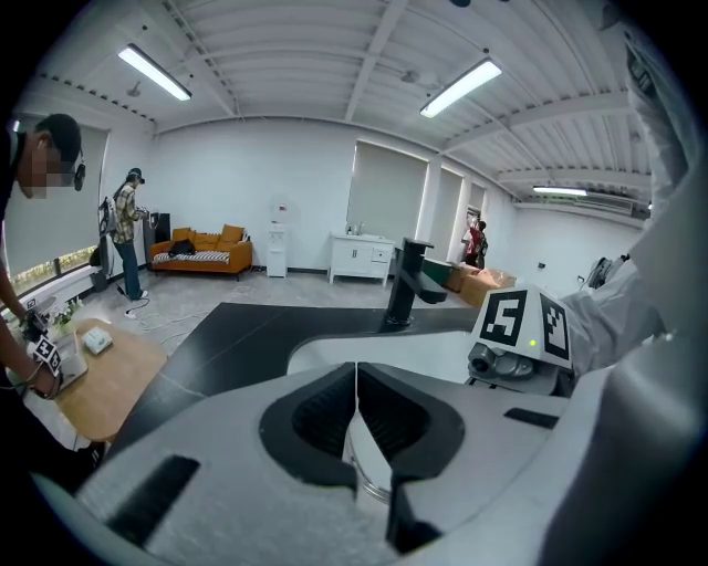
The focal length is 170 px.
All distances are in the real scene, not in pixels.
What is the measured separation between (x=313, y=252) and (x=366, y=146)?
2103 mm

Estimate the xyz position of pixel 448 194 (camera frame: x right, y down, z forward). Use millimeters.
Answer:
(2023, -1837, 2970)

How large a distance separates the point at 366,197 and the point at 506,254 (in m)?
4.216

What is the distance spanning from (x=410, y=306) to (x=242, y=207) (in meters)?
3.027

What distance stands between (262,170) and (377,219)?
2.127 m

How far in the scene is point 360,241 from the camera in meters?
2.459

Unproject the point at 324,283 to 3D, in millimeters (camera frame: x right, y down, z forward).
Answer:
(-421, 34, 2533)

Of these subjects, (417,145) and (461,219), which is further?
(461,219)

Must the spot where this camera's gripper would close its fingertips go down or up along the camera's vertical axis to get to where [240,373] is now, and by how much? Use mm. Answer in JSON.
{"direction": "down", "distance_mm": 64}

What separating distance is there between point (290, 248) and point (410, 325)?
8.924 ft

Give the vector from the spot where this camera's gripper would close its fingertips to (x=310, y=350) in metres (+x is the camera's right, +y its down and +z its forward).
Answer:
(-0.077, 0.062, 0.149)

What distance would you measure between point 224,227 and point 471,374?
320.7 centimetres

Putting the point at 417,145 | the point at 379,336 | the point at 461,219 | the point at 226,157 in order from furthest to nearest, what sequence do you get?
the point at 461,219 → the point at 417,145 → the point at 226,157 → the point at 379,336

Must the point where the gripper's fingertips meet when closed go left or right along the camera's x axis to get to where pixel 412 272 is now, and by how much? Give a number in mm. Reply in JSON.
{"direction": "right", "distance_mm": 97}

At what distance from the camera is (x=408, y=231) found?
3109 millimetres

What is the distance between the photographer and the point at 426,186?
9.264 feet

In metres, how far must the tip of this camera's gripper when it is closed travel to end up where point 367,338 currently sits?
0.196

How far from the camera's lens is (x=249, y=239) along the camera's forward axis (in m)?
2.492

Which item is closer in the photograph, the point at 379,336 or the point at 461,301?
the point at 379,336

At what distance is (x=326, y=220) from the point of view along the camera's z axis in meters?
2.687

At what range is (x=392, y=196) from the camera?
2.809 metres

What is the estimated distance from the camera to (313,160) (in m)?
2.312

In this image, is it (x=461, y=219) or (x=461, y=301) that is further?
(x=461, y=219)

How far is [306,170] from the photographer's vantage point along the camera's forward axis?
92.51 inches

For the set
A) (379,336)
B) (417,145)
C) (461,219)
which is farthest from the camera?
(461,219)

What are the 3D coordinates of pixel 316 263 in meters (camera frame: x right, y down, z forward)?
(-0.617, -0.312, 2.877)

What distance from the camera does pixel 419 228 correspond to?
10.148 feet
